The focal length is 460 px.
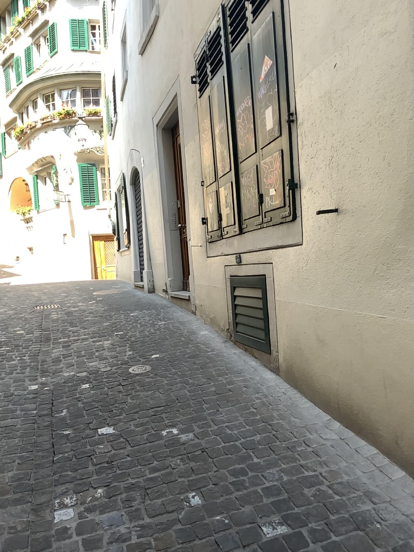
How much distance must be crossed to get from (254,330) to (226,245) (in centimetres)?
92

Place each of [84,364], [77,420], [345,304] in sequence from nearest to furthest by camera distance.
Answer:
[345,304]
[77,420]
[84,364]

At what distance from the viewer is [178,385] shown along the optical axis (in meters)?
3.49

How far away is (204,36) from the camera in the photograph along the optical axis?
472 cm

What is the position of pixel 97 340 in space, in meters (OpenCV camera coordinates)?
(-1.18, 0.71, 4.92)

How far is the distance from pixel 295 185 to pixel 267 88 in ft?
2.70

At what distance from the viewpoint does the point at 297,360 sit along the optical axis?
3.19 metres

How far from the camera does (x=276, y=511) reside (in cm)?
200

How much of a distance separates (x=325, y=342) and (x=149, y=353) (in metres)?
2.04

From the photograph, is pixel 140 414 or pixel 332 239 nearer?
pixel 332 239

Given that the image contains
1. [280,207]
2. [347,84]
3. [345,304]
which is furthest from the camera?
[280,207]

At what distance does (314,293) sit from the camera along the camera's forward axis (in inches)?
113

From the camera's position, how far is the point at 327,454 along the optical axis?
7.88 ft

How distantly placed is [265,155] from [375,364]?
70.2 inches

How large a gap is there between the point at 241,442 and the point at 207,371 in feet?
4.00

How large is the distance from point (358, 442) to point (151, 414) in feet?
4.27

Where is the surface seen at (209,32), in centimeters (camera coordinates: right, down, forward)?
(1, -242, 461)

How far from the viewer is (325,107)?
8.40ft

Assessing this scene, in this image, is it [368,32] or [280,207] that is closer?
[368,32]

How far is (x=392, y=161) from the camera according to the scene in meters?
2.07

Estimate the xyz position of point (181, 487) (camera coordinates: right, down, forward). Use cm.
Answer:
(-13, 103, 222)

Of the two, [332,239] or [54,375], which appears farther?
[54,375]

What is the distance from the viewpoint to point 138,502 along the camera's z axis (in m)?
2.13
